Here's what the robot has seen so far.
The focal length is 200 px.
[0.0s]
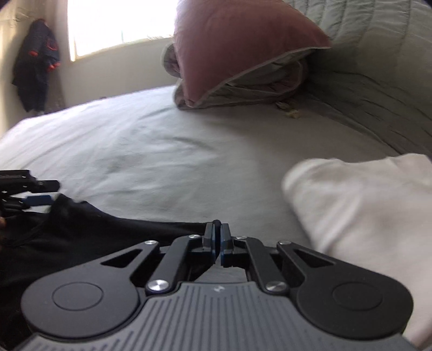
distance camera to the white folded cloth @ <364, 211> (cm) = 11.0
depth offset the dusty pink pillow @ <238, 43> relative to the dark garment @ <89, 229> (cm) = 21.9
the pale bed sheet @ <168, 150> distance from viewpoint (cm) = 37.1
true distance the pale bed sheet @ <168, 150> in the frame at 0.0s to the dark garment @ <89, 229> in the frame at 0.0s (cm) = 23.0
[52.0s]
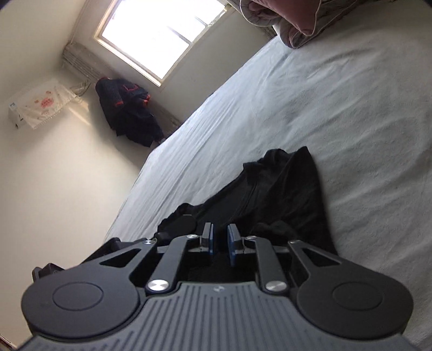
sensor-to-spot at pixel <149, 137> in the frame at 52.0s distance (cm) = 231.0
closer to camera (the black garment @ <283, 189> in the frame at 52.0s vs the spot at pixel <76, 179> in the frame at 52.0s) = black garment @ <283, 189> in the frame at 52.0s
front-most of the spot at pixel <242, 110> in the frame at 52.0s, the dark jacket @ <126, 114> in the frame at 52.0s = spot at pixel <242, 110> in the frame at 52.0s
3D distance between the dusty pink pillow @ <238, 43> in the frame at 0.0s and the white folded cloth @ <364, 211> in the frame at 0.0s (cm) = 44.1
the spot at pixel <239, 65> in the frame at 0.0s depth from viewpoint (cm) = 42.4
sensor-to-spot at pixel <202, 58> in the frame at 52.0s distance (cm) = 199.0
